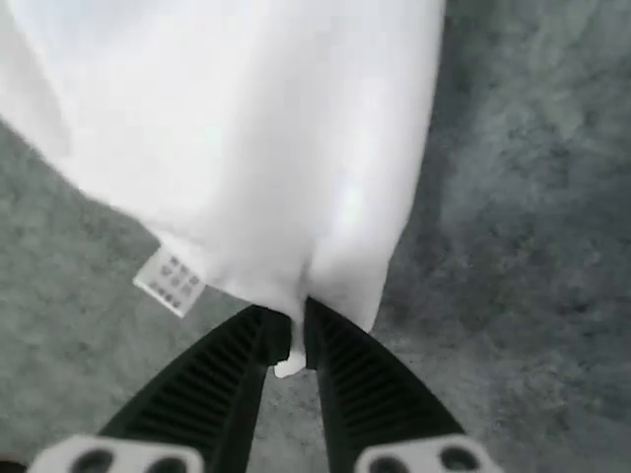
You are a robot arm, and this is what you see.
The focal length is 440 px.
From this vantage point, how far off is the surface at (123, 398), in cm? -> Estimated at 16.6 cm.
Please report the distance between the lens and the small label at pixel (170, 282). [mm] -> Its depth is about 130 mm.
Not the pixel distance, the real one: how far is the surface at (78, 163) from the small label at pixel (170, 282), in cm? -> 4.0 cm or so.
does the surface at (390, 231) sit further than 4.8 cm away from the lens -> Yes.
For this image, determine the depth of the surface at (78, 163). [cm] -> Estimated at 11.2 cm.
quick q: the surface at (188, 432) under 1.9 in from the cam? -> No.
